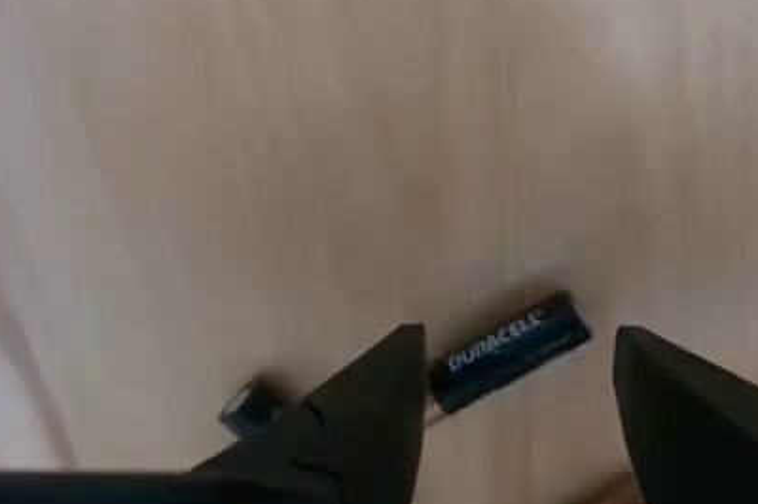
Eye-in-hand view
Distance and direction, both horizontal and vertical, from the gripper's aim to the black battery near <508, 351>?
Left: 0.3 centimeters / down: 0.2 centimeters.

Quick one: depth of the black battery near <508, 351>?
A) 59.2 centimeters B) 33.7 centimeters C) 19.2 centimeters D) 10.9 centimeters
D

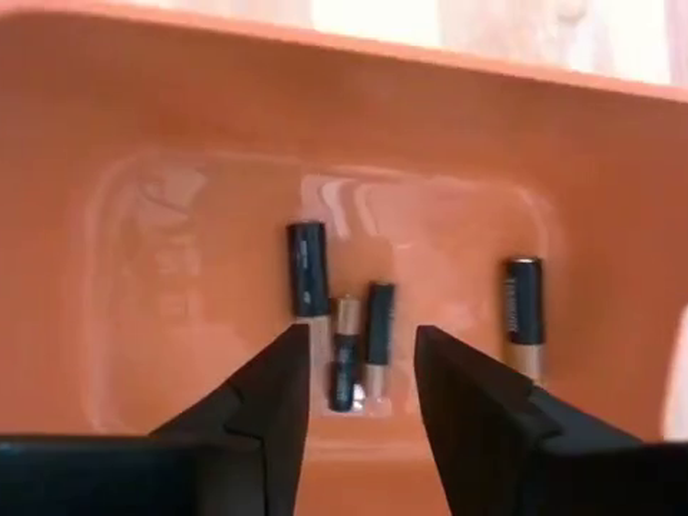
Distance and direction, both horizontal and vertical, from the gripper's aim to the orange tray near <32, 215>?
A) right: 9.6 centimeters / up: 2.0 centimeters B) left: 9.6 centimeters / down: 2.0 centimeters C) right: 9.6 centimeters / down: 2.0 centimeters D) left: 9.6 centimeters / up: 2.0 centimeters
D

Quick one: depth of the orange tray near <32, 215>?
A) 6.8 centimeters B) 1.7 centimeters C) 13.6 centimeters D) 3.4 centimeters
C

